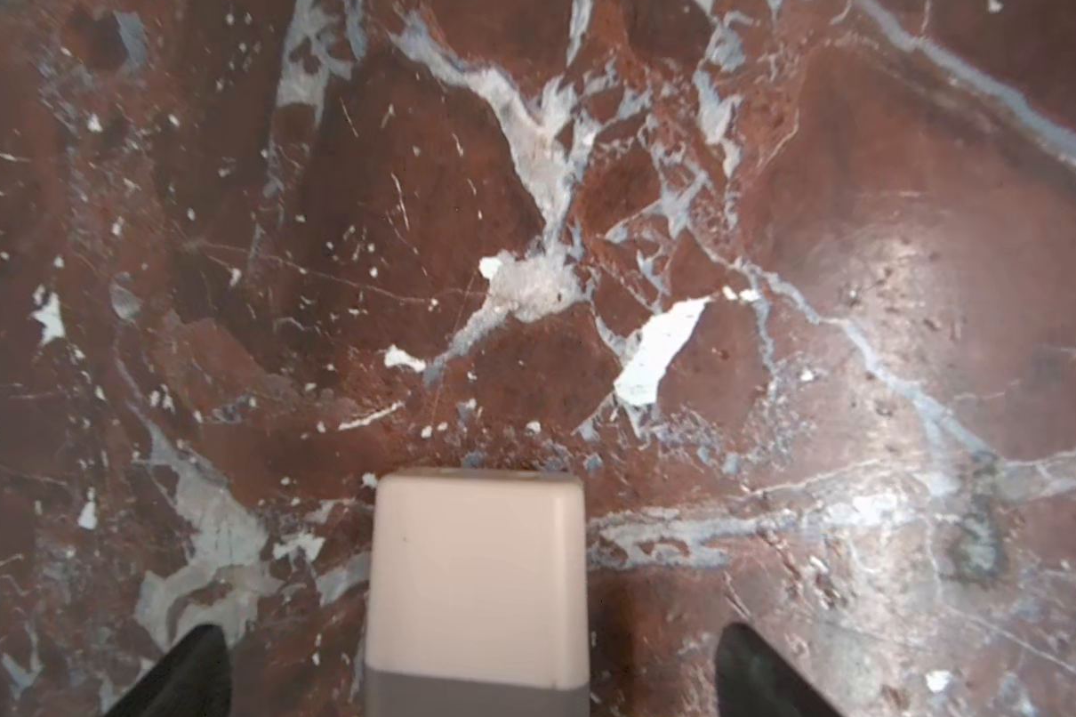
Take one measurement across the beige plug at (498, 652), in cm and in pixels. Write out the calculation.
Actual size ≈ 4.1 cm
Edges: (365, 652), (588, 652)
Apparent size = 588 − 365 = 223 px
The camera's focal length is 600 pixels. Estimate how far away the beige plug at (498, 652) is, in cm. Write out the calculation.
Distance = focal length × actual size / apparent size = 600 × 4.1 / 223 = 11.0 cm
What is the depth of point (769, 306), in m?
0.130
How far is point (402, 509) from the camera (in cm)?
11.4
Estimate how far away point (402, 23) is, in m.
0.154
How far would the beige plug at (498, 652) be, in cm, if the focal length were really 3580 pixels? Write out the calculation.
Distance = focal length × actual size / apparent size = 3580 × 4.1 / 223 = 65.8 cm
